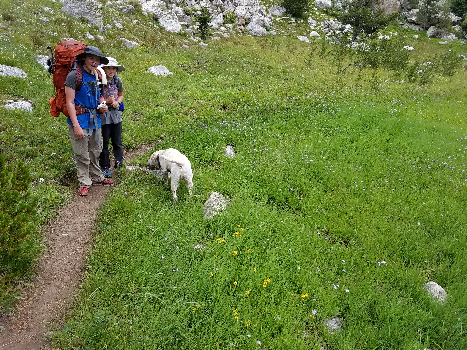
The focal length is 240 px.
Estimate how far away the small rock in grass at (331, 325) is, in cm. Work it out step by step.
Endpoints: (322, 325), (339, 318)
Physical size ≈ 22.3 cm
Apparent size = √((339 - 322)² + (325 - 318)²) = 18 px
Distance from the camera = focal length × physical size / apparent size = 240 × 22.3 / 18 = 297.3 cm
